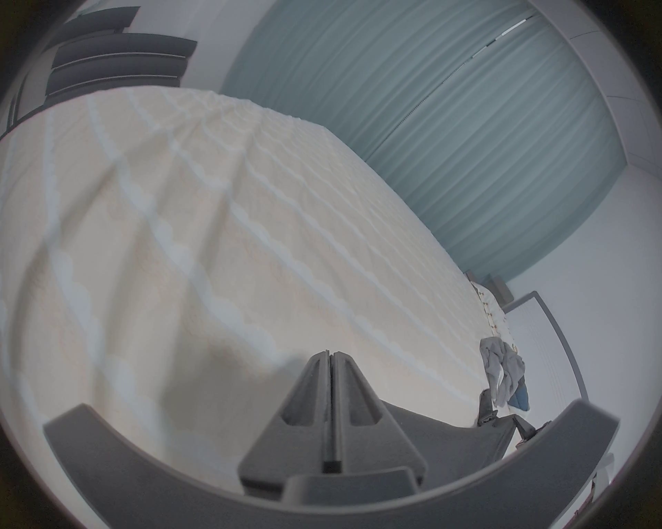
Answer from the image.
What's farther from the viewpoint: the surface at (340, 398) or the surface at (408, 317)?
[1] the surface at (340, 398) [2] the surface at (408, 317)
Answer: 2
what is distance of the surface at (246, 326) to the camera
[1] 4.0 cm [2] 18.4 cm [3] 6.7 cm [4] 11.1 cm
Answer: 4
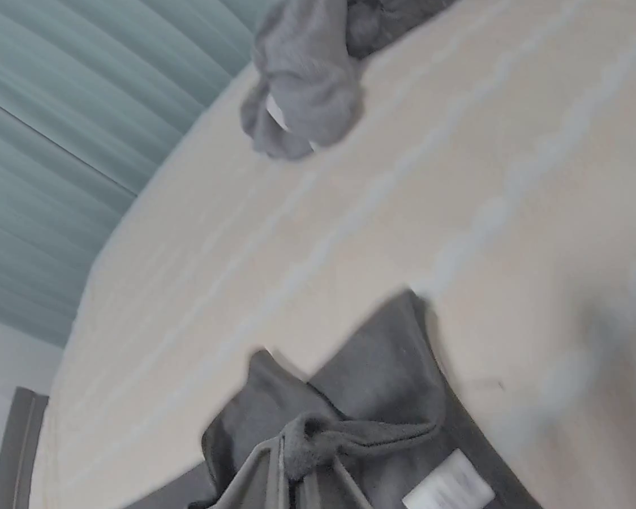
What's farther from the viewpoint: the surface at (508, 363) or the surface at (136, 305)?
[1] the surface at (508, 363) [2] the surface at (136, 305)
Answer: 2
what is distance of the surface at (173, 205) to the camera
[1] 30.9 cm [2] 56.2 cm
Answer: 2
